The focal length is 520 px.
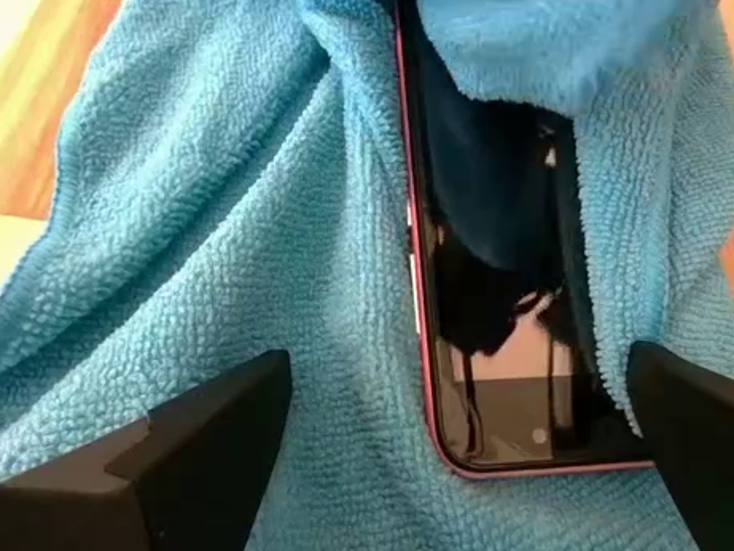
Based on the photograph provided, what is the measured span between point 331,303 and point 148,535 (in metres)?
0.066

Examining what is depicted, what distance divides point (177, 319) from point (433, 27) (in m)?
0.089

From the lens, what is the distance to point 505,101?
0.412 feet

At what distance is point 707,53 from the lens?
12.4cm

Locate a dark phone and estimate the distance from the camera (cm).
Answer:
(497, 309), 11.1 cm

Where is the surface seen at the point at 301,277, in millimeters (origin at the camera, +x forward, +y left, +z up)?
(123, 15, -1)

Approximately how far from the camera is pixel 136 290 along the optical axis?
127 millimetres

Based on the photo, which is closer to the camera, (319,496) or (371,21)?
(319,496)

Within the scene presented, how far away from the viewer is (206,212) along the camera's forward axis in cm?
13.3

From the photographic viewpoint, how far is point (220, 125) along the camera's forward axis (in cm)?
13.4

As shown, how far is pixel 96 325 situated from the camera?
4.93 inches

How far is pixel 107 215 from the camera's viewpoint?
5.05 inches

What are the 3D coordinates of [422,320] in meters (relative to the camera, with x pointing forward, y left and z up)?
(0.112, -0.012, -0.010)

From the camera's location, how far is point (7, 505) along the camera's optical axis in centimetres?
4.4

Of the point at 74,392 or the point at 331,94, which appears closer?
the point at 74,392

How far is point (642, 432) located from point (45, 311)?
12.9 cm

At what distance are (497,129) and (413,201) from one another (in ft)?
0.093

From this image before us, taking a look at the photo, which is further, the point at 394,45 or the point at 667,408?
the point at 394,45
